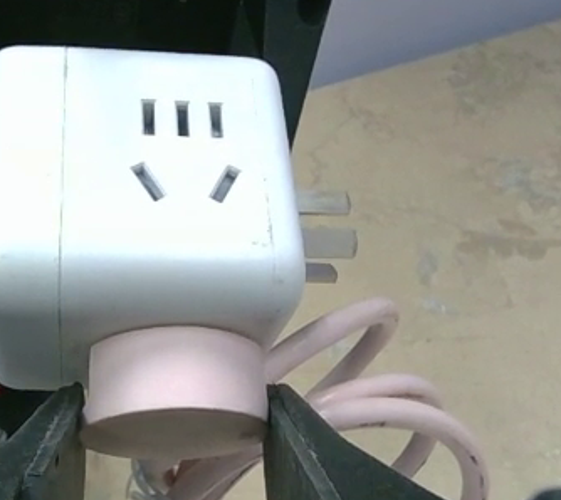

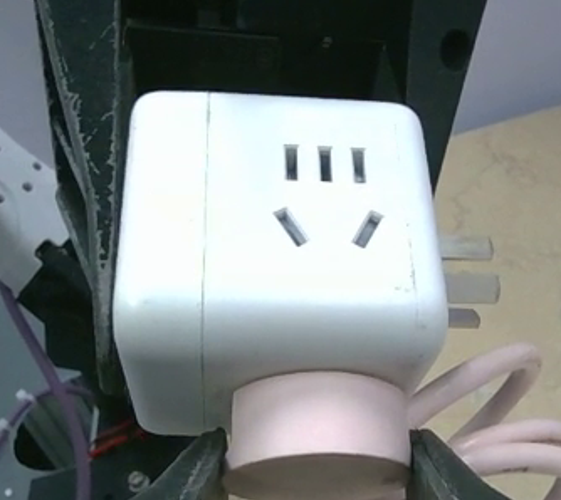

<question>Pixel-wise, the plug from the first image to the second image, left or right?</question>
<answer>Right</answer>
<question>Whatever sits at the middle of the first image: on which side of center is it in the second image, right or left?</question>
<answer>Right</answer>
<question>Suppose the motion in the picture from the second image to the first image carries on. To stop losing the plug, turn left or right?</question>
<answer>Left</answer>
